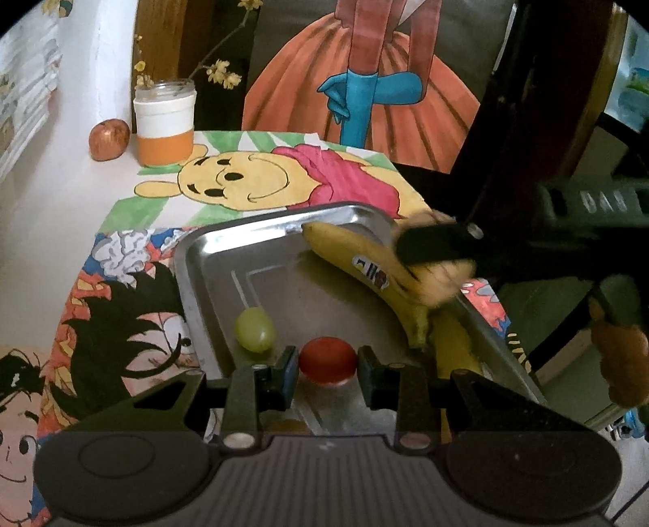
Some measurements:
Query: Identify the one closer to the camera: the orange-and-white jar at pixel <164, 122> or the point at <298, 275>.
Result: the point at <298, 275>
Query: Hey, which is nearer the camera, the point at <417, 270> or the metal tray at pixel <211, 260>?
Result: the point at <417, 270>
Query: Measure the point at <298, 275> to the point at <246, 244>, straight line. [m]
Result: 0.055m
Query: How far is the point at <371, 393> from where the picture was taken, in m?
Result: 0.107m
